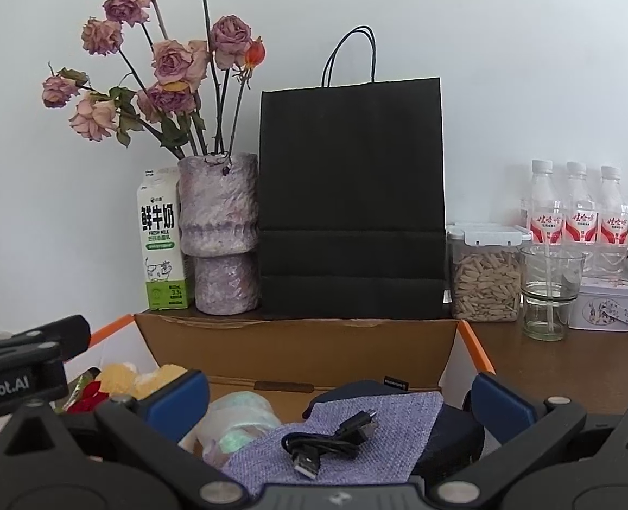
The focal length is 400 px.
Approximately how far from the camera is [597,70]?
0.49m

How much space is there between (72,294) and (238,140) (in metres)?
0.55

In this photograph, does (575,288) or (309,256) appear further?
(309,256)

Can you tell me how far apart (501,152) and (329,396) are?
472mm

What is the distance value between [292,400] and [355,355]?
7.1cm

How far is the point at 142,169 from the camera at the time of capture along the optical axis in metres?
0.72

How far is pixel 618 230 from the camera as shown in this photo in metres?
0.48

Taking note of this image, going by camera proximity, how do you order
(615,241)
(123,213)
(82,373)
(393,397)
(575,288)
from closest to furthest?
(393,397) → (82,373) → (575,288) → (615,241) → (123,213)

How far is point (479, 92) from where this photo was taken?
1.816ft

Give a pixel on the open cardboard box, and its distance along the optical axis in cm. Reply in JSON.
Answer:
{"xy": [298, 337], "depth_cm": 36.0}

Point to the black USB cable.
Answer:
(330,439)

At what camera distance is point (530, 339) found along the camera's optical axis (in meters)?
0.44

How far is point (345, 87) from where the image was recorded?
0.52 metres

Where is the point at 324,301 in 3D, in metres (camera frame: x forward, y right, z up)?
(0.554, 0.014, -0.064)

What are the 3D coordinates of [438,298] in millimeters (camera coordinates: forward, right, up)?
(510, 163, -57)

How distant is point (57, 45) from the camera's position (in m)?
0.73

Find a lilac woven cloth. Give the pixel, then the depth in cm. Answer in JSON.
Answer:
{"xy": [395, 435], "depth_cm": 20.4}

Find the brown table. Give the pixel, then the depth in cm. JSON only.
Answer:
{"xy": [612, 401], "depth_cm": 27.8}

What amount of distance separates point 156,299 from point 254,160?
28.2cm

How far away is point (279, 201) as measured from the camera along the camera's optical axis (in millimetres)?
551

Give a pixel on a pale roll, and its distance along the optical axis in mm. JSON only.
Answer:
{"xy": [238, 419], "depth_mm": 229}

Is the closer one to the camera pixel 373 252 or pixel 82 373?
pixel 82 373
